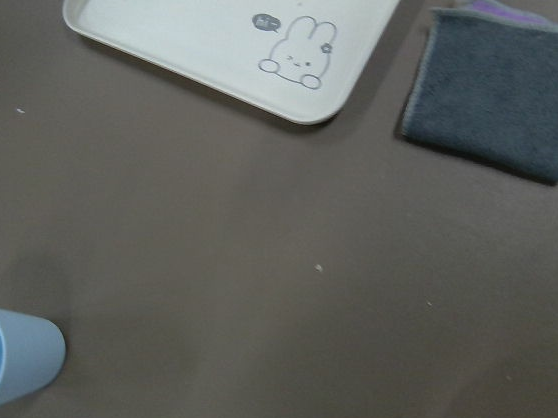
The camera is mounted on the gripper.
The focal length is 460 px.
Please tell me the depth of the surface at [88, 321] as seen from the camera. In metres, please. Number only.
0.382
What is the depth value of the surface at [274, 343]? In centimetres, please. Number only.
35.1
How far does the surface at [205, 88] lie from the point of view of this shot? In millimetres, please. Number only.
415
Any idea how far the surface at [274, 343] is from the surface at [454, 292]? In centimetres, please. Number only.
13.7
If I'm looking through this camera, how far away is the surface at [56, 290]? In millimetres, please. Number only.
394
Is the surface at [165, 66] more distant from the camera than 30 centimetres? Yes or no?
yes
